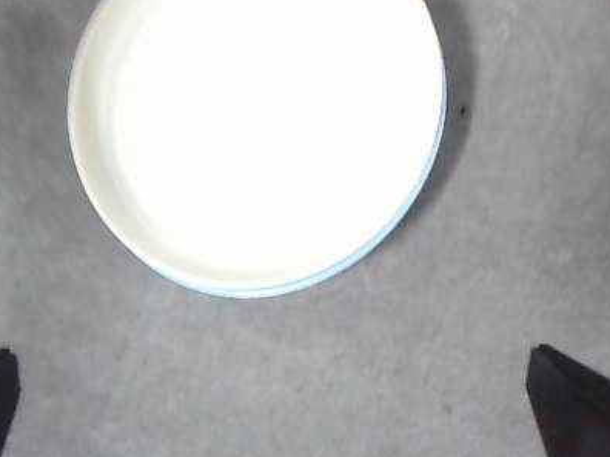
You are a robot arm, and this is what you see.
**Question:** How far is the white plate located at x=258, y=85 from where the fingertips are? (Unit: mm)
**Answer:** 284 mm

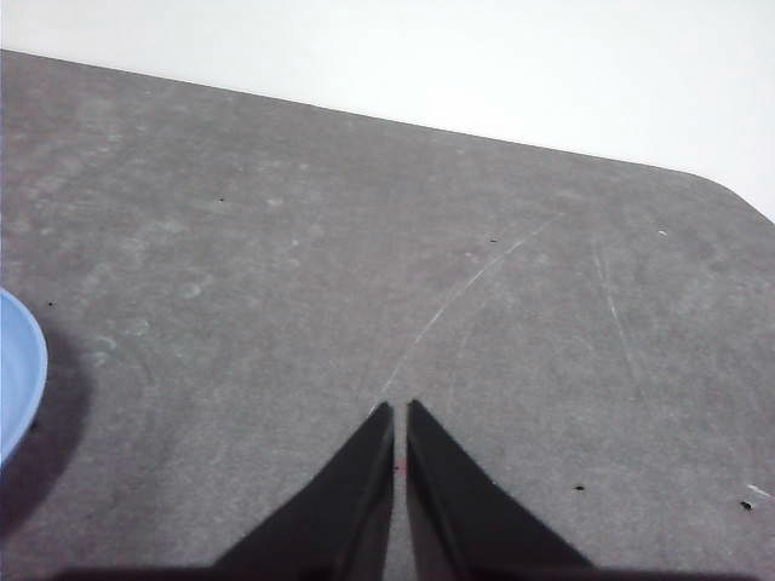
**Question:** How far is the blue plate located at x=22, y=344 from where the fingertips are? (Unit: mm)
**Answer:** 213 mm

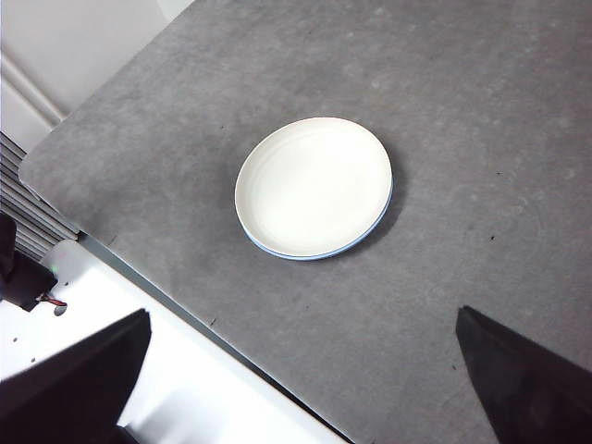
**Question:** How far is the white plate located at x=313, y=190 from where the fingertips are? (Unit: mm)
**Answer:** 426 mm

